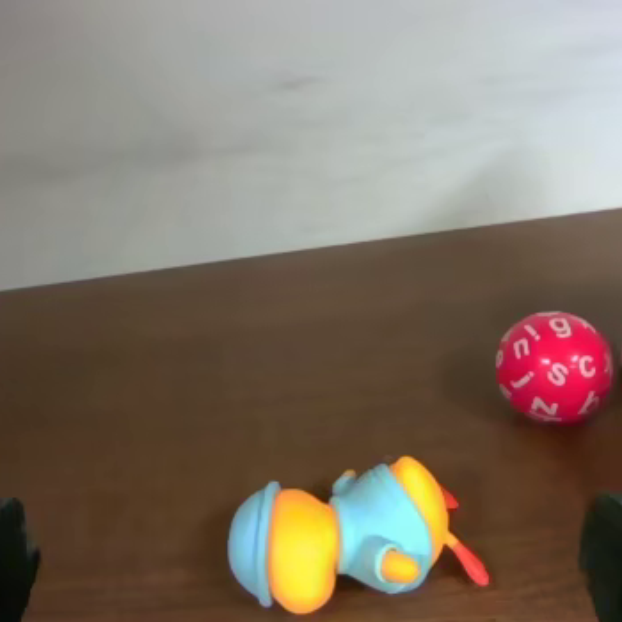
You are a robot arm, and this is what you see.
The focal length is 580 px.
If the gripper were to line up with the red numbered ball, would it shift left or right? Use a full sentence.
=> Aligning the TCP with the red numbered ball requires a shift to the right.
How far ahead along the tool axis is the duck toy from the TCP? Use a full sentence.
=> The approach-axis offset between the TCP and the duck toy is 11.2 cm.
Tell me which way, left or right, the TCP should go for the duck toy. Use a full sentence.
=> Measured against the claw, the duck toy lies right.
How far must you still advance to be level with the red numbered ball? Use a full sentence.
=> The red numbered ball lies ahead of the gripper tips, along the gripper axis, by 20.8 cm.
